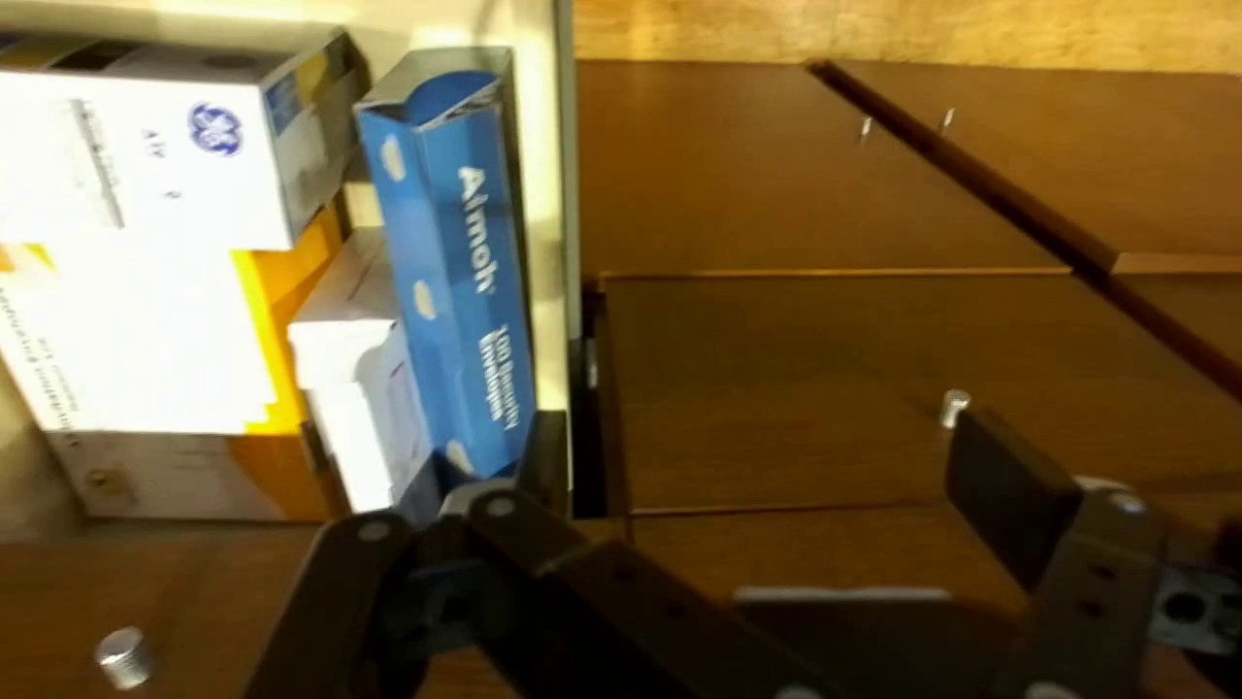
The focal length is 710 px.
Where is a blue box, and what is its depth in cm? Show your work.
Pixel: (457, 263)
Edge pixels: (392, 269), (520, 258)
Span in the image = √((520 − 392)² + (269 − 258)²) = 128 px
Physical span ≈ 5.4 cm
Distance from the camera = focal length × physical span / span in the image = 710 × 5.4 / 128 = 30.0 cm
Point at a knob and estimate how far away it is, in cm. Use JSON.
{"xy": [122, 660], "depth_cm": 23.4}
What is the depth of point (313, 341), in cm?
31.5
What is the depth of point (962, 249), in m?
0.573
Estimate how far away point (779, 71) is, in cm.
110.1
